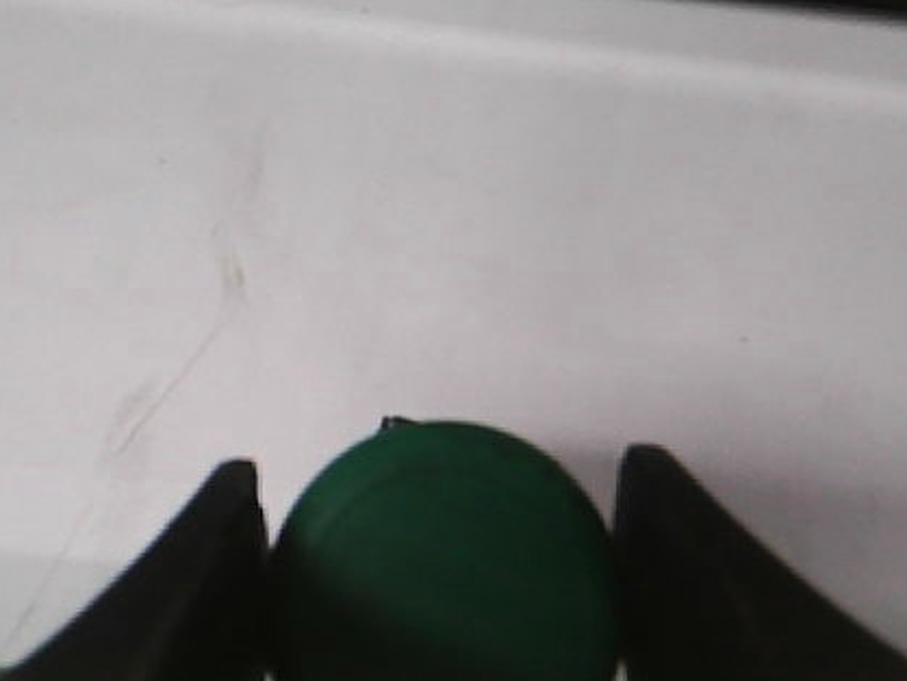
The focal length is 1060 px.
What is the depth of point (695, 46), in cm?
25.3
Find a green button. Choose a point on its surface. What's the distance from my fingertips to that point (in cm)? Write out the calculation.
Where the fingertips would meet: pixel (454, 536), depth ~ 11.7 cm
Green button: pixel (448, 627), depth ~ 10.1 cm
Forward = object depth - fingertip depth = 10.1 - 11.7 = -1.6 cm
Right of the fingertips ~ -0.1 cm
Down from the fingertips ~ 0.4 cm
Total distance = sqrt(forward**2 + right**2 + down**2) = sqrt((-1.6)**2 + (-0.1)**2 + 0.4**2) = 1.7 cm
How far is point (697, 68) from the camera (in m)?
0.25
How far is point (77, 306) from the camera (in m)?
0.24
